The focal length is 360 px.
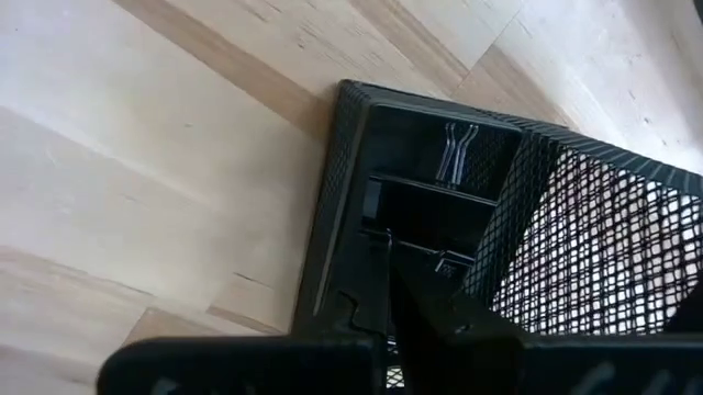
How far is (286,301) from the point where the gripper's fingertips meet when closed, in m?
0.080

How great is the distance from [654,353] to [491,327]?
0.027m

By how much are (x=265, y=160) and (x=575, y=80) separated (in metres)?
0.138

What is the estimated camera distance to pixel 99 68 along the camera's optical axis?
0.354ft

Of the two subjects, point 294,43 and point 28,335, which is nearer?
point 294,43

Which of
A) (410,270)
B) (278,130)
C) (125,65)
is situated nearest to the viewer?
(410,270)

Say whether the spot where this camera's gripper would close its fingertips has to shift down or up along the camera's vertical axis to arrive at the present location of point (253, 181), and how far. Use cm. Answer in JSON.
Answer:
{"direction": "up", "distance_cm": 2.5}

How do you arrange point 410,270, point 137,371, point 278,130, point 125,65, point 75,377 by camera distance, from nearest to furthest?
point 137,371 < point 410,270 < point 125,65 < point 278,130 < point 75,377

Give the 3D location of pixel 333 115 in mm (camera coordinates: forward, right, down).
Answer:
(135, -9, -31)

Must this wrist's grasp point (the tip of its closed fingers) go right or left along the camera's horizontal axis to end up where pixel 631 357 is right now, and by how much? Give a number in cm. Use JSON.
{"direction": "right", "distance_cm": 1.7}

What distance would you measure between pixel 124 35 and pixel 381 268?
102mm

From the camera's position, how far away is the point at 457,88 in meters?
0.143

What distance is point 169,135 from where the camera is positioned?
0.122 m

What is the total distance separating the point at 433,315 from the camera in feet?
0.213

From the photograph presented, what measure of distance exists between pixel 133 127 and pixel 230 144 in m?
0.031

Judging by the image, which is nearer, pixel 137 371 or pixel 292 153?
pixel 137 371

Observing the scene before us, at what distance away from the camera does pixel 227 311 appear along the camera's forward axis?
0.532ft

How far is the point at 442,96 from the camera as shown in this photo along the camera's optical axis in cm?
14.3

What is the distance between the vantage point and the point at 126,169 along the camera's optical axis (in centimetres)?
12.3

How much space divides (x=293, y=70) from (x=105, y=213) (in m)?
0.085

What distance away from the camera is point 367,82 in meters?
0.133

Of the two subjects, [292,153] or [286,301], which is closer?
[292,153]

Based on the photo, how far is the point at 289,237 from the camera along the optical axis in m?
0.154

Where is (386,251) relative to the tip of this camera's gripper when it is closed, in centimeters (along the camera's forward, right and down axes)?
(-0.9, -0.3, -0.4)

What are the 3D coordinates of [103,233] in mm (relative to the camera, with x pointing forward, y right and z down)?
(131, -94, 13)

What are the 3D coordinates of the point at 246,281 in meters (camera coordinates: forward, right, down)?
(0.158, -0.049, 0.036)

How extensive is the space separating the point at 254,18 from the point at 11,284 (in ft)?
0.428
